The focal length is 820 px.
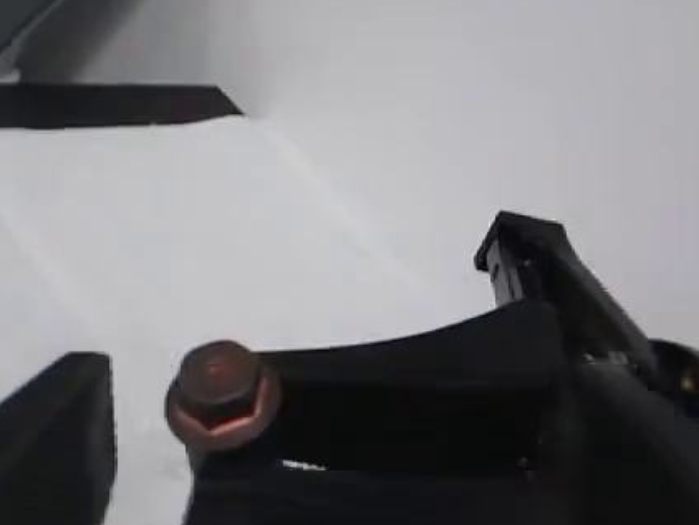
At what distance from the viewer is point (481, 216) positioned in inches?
32.73

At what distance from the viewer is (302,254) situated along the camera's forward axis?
0.788 metres

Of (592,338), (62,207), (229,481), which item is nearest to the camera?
(229,481)

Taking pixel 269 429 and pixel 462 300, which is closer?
pixel 269 429

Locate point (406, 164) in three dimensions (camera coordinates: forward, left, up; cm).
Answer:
(86.2, -6.1, 10.4)

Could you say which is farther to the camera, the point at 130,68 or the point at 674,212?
the point at 130,68

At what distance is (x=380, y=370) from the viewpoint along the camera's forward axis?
15.5cm

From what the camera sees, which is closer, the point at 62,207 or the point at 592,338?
the point at 592,338

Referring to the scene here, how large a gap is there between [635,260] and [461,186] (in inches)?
7.13

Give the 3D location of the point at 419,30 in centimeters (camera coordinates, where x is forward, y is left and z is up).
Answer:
(81.7, -7.2, 23.6)

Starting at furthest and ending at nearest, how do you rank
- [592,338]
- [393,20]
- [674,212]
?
[393,20], [674,212], [592,338]

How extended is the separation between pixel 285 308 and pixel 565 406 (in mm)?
595

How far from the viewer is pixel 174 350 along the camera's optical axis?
600mm

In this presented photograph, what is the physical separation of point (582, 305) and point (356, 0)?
27.83 inches

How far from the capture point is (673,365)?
0.567 ft

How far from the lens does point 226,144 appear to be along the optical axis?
0.862m

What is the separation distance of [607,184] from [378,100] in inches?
9.89

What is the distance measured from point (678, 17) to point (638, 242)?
202 millimetres

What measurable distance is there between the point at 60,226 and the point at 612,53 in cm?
49.6

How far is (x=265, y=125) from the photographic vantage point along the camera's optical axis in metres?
0.945

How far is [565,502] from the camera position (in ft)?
0.400

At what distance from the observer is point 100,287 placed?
60.5 cm

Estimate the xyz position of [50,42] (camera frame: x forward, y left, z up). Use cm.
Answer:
(109.0, 40.7, 30.0)
